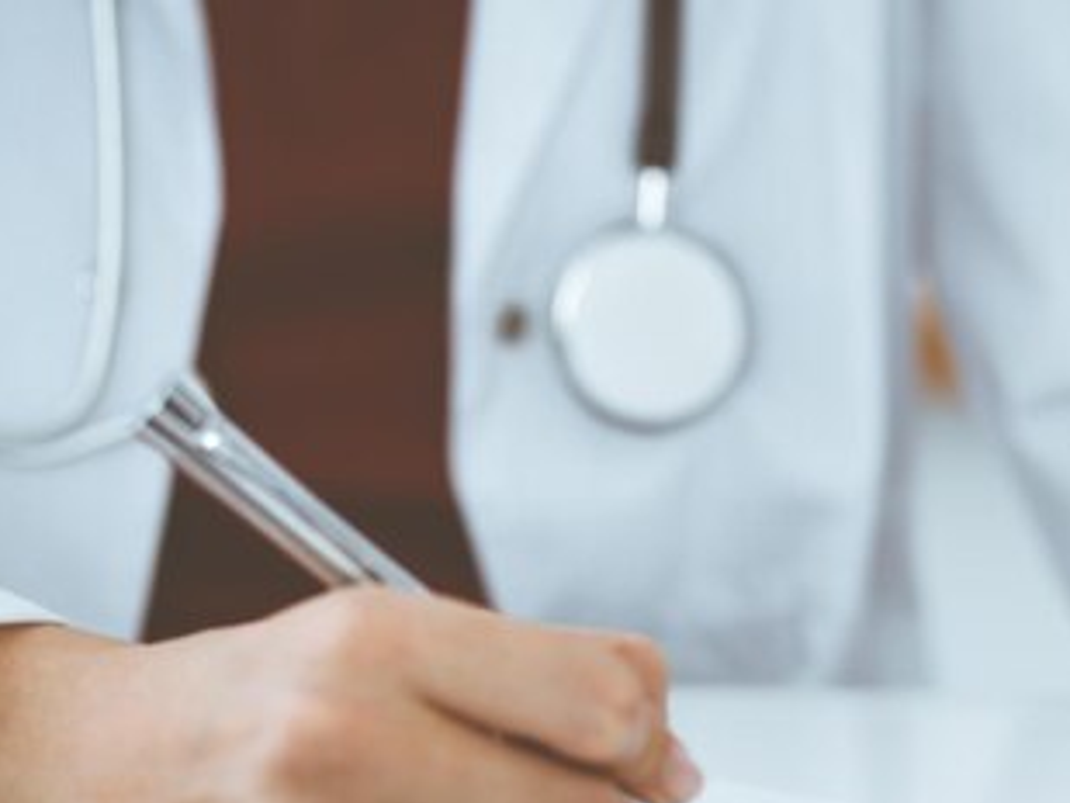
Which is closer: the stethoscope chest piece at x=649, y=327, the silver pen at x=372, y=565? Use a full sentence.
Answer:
For the stethoscope chest piece at x=649, y=327 versus the silver pen at x=372, y=565, closer to the camera is the silver pen.
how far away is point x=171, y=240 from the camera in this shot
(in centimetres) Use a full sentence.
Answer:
Point x=171, y=240 sits 92.4 cm from the camera.
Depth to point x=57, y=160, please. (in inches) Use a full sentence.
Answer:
The distance from the camera to point x=57, y=160 is 36.4 in.
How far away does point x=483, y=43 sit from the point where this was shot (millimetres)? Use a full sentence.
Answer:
The camera is separated from point x=483, y=43 by 950 mm.
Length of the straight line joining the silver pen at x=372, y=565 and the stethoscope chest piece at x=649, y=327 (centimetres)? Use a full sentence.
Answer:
The segment joining the silver pen at x=372, y=565 and the stethoscope chest piece at x=649, y=327 has a length of 26.3 cm.
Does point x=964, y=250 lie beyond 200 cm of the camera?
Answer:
No
